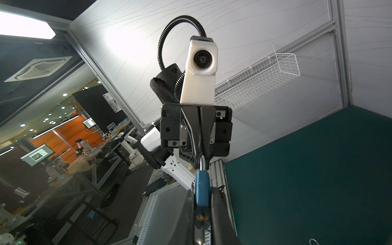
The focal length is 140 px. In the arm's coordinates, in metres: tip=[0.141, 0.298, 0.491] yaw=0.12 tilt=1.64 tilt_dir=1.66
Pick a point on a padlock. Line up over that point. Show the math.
Padlock: pixel (202, 189)
Spot straight below the gripper: (201, 196)
Offset right in the picture ≈ 0.006 m
Offset up in the picture ≈ -0.005 m (measured parallel to the ground, though from here the point appears above the landing spot)
Picture right, in the arm's axes = (cos(yaw), sin(yaw)) = (cos(0.12), sin(0.12)) = (0.993, 0.120)
Picture up, in the arm's axes = (-sin(yaw), cos(yaw)) = (-0.120, 0.993)
Move = offset right × picture right + offset up × picture up = 0.006 × (0.993, 0.120) + (-0.005) × (-0.120, 0.993) = (0.007, -0.004) m
Goal = tip + move = (0.141, 0.298) + (0.007, -0.004) = (0.148, 0.294) m
Distance to move = √(0.007² + (-0.004)²) = 0.008 m
Lined up before the move (within 0.02 m)? 0.008 < 0.02, so yes
